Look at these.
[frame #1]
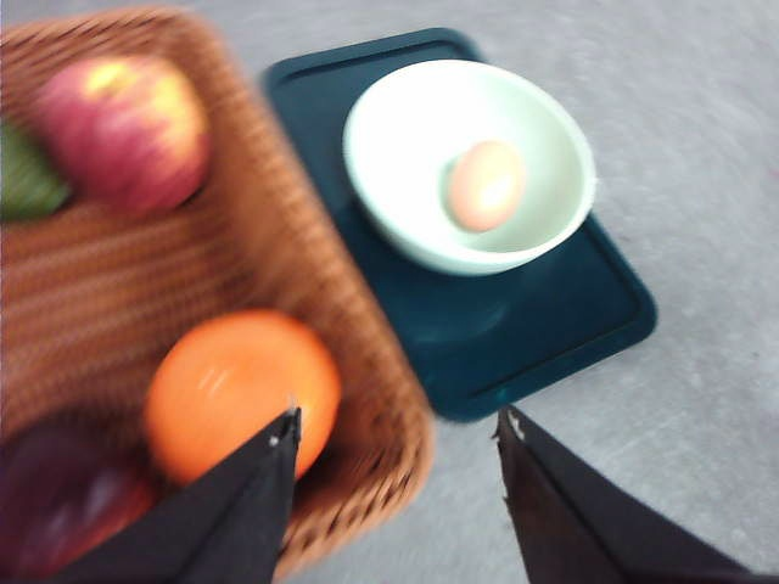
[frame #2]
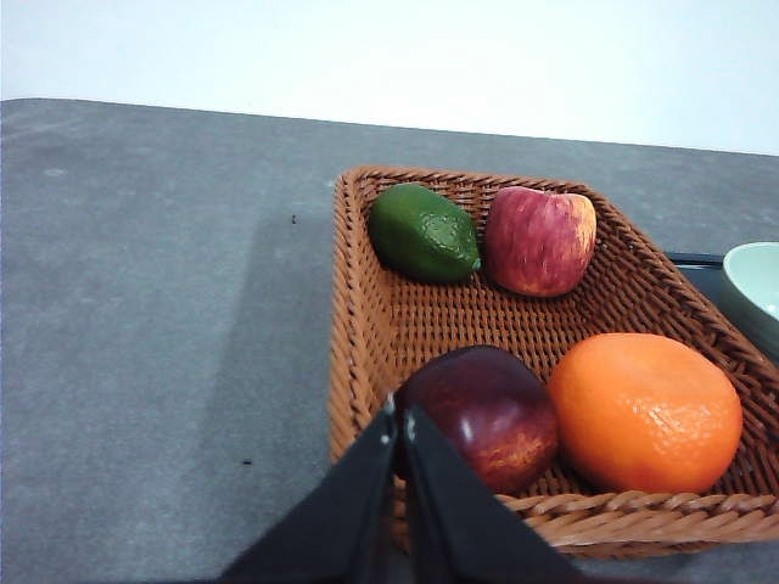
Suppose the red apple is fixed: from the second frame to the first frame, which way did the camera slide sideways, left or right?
Right

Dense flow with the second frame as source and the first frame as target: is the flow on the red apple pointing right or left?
Left

